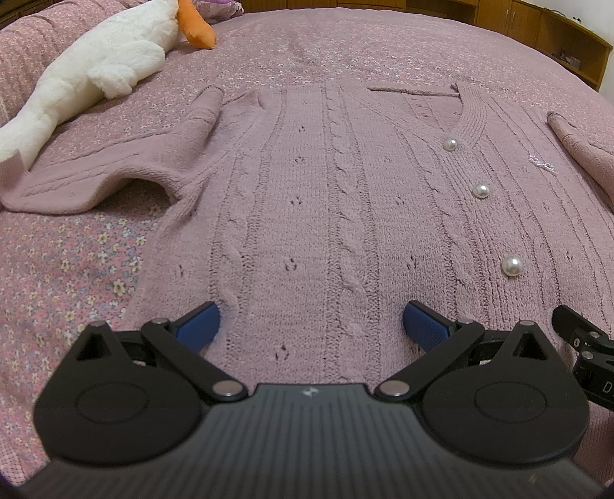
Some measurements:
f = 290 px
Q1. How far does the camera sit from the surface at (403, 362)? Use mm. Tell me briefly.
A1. Roughly 130 mm.

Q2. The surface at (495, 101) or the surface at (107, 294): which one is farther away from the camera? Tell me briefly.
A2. The surface at (495, 101) is farther.

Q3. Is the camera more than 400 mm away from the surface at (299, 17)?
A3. yes

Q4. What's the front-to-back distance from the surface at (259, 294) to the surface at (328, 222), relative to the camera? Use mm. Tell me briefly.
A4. by 29 mm

